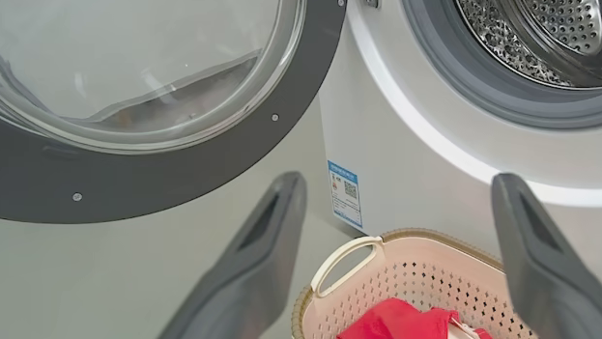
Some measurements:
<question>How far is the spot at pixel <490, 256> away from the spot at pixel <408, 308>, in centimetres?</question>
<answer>approx. 10.9 cm</answer>
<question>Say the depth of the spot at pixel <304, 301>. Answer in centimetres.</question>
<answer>approx. 48.5 cm</answer>
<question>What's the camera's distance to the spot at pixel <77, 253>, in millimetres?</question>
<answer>approx. 823 mm</answer>
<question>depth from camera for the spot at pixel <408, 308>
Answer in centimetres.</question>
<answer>approx. 53.3 cm</answer>
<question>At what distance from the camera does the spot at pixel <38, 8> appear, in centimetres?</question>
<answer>approx. 35.3 cm</answer>
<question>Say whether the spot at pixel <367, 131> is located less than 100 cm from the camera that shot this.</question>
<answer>yep</answer>
